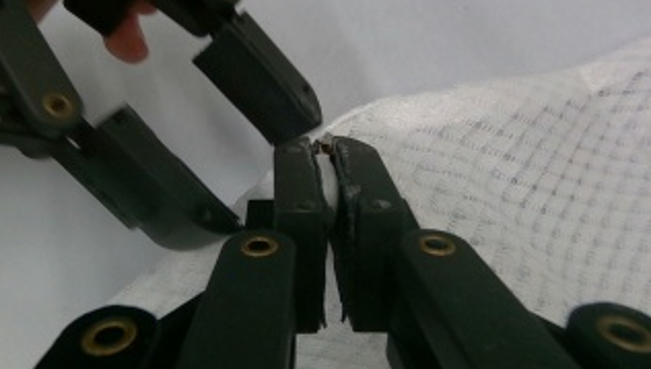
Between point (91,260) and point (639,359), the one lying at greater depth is point (91,260).
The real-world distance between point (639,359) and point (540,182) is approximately 11 centimeters.
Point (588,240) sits 15 centimeters from the camera.
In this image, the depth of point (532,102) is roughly 17 centimeters.
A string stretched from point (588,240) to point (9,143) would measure 16 centimeters.
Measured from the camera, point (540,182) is 16 centimeters away.
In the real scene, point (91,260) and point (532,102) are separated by 18 centimeters, point to point.
